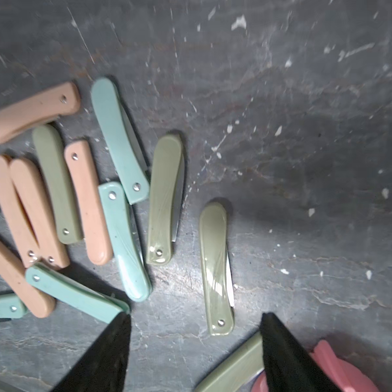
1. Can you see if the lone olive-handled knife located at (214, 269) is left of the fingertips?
no
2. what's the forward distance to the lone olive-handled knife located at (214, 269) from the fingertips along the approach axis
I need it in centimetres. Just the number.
7.6
